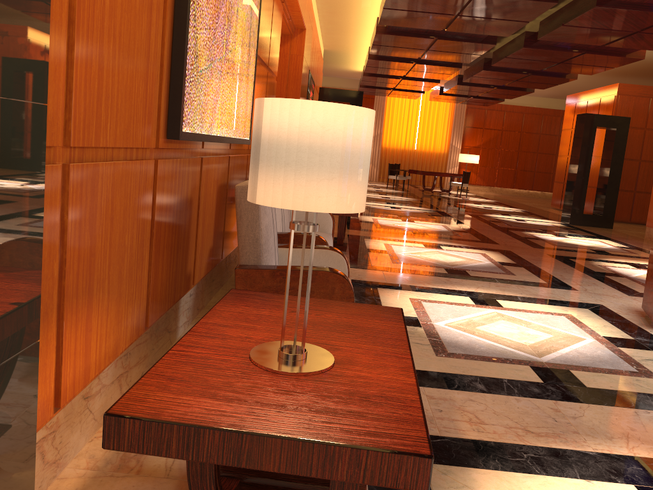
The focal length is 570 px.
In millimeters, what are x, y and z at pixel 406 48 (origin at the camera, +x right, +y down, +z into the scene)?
(1593, -3454, 11249)

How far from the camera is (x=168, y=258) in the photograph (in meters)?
2.73

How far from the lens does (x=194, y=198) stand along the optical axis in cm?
311

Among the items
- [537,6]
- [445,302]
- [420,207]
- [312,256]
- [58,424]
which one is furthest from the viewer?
[420,207]

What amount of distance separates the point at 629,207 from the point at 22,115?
623 inches

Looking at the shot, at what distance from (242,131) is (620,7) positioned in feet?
18.8

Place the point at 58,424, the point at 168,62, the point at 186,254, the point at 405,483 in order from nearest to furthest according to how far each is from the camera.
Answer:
the point at 405,483 → the point at 58,424 → the point at 168,62 → the point at 186,254

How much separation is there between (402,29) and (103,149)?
8956 mm

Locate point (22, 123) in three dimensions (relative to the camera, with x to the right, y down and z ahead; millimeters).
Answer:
(-688, -224, 1277)

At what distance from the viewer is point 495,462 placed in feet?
7.31

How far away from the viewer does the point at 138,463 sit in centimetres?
198

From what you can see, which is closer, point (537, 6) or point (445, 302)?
point (445, 302)

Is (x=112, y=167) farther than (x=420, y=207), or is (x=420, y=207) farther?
(x=420, y=207)

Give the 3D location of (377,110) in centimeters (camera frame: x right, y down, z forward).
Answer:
(213, -469, 2376)

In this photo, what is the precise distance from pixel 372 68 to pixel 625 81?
29.8ft

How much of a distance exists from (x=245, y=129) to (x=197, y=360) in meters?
2.88

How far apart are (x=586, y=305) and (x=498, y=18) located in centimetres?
489

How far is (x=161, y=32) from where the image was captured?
2305 mm

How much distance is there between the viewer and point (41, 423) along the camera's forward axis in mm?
1619

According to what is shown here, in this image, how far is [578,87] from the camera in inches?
790

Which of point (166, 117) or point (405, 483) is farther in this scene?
point (166, 117)

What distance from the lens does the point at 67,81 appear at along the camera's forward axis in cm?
161

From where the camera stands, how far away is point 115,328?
6.99 ft
